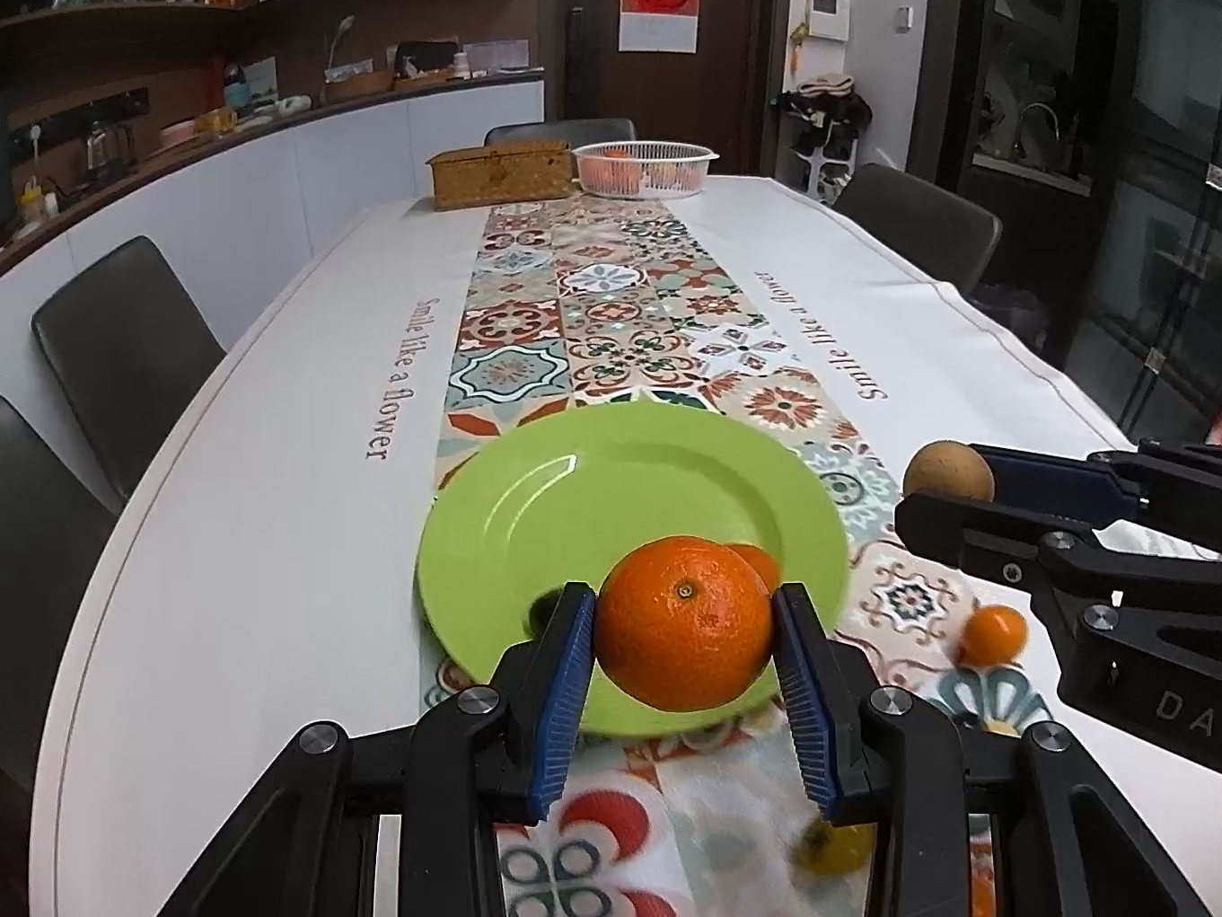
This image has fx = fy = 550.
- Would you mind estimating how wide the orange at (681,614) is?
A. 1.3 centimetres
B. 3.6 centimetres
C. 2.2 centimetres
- B. 3.6 centimetres
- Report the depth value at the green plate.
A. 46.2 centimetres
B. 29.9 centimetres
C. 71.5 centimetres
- B. 29.9 centimetres
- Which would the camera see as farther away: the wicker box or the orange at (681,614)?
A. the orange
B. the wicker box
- B. the wicker box
